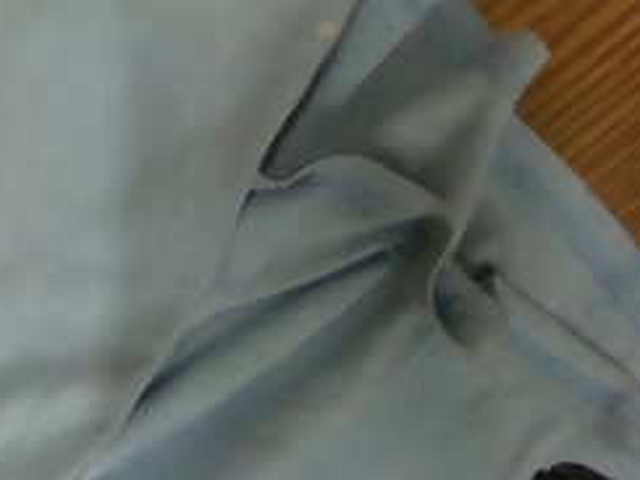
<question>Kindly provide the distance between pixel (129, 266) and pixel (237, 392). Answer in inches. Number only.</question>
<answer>2.2</answer>
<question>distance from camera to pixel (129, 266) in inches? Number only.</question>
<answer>10.8</answer>
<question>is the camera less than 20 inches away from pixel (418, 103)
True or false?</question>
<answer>True</answer>
